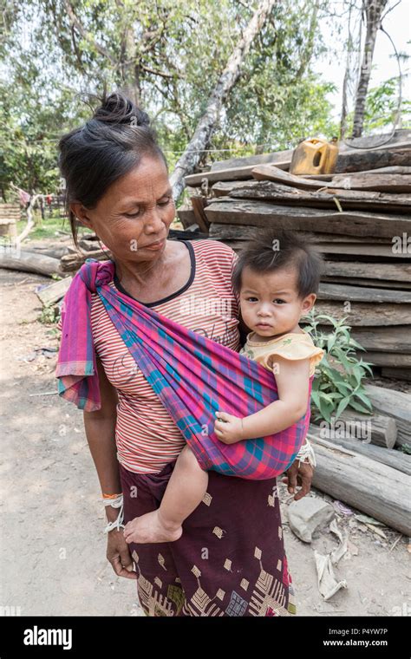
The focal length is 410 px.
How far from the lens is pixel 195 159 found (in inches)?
303

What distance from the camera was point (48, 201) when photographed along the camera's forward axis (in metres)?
16.7

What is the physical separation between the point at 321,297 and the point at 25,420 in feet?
10.2

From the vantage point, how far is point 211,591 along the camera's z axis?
1.24 metres

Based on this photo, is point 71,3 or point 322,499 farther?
point 71,3

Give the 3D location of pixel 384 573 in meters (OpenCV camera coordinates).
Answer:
(1.02, 1.39, 2.30)

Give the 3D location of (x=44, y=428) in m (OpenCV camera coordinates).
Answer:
(-1.55, 0.96, 3.90)

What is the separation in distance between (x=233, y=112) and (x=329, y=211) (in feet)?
25.4

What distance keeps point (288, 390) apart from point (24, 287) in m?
8.43

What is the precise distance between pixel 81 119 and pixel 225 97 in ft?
13.6

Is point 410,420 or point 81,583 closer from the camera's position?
point 81,583

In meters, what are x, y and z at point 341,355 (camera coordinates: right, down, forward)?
(1.06, 0.21, 3.16)

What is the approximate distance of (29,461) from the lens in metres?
3.43

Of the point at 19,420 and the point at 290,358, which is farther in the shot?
the point at 19,420

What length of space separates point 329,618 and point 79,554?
1501 millimetres

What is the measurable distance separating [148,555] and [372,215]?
2.97 m

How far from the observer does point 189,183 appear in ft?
18.1

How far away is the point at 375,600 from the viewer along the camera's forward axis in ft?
7.02

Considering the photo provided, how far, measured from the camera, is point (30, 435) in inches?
149

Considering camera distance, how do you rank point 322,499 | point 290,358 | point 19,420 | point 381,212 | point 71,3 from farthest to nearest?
1. point 71,3
2. point 19,420
3. point 381,212
4. point 322,499
5. point 290,358

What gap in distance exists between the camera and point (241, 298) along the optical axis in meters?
1.20

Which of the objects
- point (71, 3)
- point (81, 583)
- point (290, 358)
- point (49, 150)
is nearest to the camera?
point (290, 358)

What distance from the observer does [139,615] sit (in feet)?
6.99
